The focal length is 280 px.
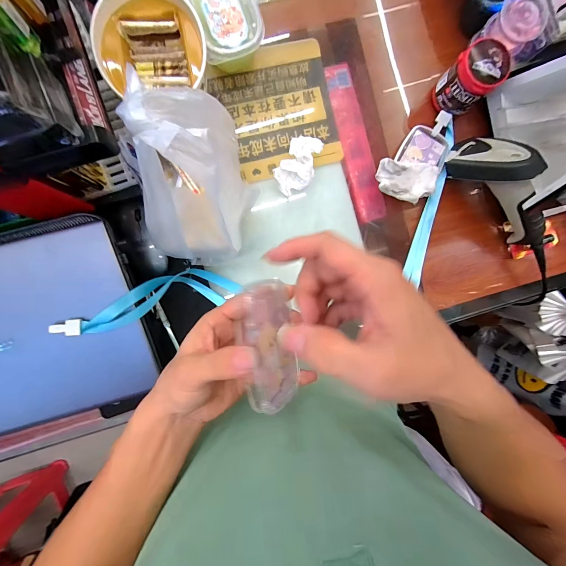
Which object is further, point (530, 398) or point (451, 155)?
point (530, 398)

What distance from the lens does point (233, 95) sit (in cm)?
45.5

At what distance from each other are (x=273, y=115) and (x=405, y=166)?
225 millimetres

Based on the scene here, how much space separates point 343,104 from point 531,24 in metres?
0.249

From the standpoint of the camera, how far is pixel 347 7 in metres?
0.437

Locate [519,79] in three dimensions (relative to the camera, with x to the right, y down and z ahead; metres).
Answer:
(0.316, -0.272, 0.378)

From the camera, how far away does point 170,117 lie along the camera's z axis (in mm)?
201

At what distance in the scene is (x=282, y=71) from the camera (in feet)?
1.498

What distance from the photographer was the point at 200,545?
0.180 metres

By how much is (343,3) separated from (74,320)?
0.601 m

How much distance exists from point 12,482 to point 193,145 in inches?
69.34

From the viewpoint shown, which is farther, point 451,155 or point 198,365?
point 451,155

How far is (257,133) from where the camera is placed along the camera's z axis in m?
0.457

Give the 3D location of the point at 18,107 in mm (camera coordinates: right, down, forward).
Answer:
(-186, -124, 199)

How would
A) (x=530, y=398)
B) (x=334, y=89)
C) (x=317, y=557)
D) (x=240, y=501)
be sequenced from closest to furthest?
(x=317, y=557)
(x=240, y=501)
(x=334, y=89)
(x=530, y=398)

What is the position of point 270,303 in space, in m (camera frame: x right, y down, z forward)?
(-0.010, 0.016, 0.227)

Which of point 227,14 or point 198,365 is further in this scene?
point 227,14

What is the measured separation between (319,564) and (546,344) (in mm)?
1020

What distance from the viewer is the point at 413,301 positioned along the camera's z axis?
16.4 cm

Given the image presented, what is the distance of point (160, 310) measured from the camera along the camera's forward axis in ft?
1.355

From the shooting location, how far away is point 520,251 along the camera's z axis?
46.9 cm

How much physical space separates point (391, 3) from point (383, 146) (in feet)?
0.673

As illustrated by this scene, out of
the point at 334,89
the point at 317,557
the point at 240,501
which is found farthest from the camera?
the point at 334,89
